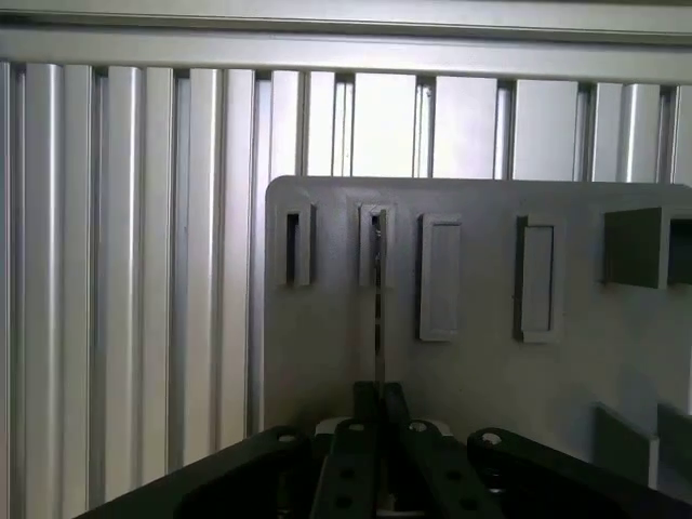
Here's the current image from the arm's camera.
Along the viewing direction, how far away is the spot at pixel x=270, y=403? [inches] About 8.0 in.
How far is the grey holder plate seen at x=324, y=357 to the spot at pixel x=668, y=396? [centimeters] Somewhere around 16.8 cm.
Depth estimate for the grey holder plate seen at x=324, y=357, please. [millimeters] The depth is 202 mm.
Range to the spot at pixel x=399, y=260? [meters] Somewhere near 0.200 m.
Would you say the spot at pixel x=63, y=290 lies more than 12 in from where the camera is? No.
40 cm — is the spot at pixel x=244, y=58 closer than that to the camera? Yes.
